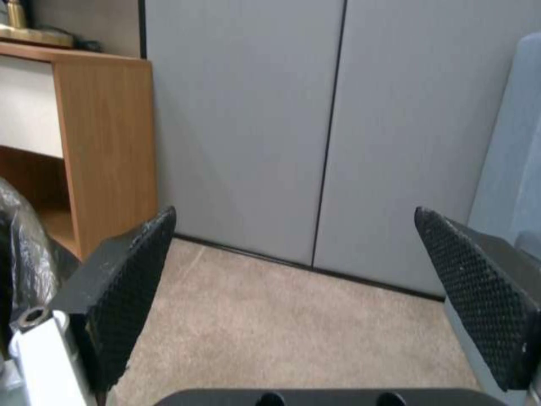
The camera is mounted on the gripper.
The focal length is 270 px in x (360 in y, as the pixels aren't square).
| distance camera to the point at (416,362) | 63.9 centimeters |
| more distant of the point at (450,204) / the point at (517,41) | The point at (450,204) |
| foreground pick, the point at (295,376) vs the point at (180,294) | The point at (295,376) |
